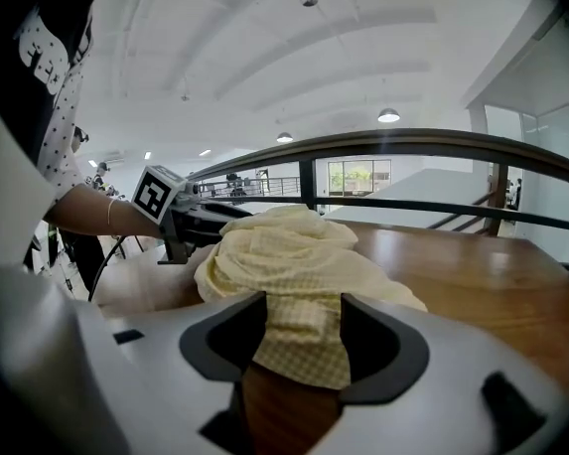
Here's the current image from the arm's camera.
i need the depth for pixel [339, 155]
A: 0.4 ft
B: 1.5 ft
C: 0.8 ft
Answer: B
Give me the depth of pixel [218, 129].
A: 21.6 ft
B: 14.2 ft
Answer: B
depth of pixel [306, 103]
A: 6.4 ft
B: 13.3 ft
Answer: B
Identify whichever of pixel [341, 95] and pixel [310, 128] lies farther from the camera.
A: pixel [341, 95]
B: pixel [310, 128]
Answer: B
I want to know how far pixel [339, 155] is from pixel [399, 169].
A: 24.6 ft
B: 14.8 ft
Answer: A
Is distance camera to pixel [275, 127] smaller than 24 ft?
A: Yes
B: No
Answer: A
